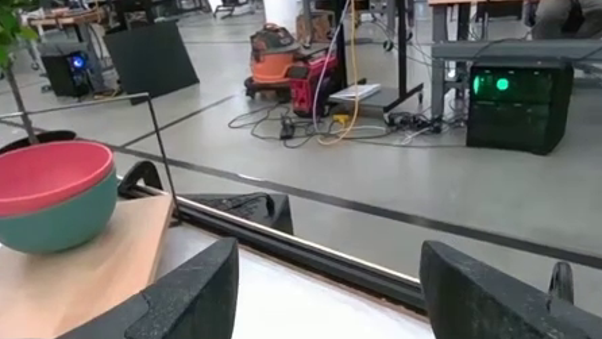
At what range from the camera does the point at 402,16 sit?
310.5cm

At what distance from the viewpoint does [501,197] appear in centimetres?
215.9

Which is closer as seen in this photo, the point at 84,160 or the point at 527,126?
the point at 84,160

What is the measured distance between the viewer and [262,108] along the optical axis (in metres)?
4.032

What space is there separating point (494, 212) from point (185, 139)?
2.486m

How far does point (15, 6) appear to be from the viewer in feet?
1.985

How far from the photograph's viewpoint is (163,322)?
2.62 inches

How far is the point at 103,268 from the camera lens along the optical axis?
46.3 centimetres

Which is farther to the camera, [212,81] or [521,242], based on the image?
[212,81]

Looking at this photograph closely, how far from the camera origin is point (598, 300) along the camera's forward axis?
4.809ft

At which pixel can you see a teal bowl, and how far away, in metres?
(50, 220), 0.432 metres

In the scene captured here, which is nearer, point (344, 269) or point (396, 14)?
point (344, 269)

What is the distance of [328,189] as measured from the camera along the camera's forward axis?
2499 millimetres

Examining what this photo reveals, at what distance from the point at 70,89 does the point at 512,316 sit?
5578 mm

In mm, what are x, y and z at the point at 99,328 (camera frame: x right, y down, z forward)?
(-30, 24, 64)

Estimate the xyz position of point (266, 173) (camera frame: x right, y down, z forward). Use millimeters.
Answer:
(-222, 29, 2811)

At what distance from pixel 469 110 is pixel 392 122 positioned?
2.057ft

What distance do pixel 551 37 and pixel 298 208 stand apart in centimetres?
179.2
